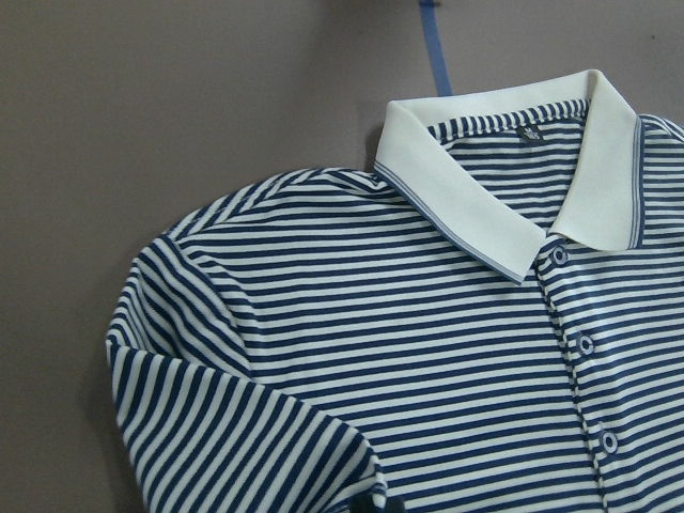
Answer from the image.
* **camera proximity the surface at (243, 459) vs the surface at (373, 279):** surface at (243, 459)
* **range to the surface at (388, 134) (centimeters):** 25.9
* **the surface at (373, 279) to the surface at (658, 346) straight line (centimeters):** 17.2
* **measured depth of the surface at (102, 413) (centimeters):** 20.5
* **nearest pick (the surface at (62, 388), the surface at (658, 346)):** surface at (62, 388)
